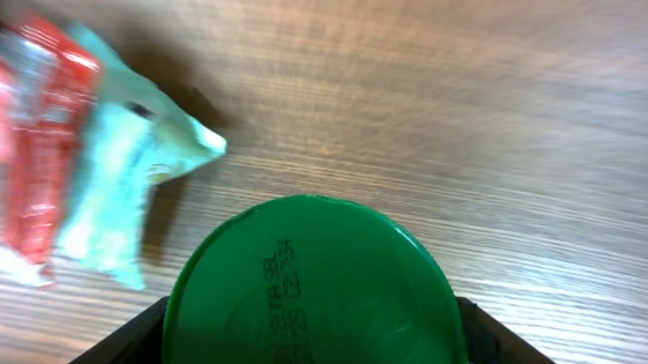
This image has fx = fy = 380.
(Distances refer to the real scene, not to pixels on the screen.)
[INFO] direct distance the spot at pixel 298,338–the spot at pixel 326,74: 0.138 m
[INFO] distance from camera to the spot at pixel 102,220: 0.180 m
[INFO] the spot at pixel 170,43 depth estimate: 0.180 m
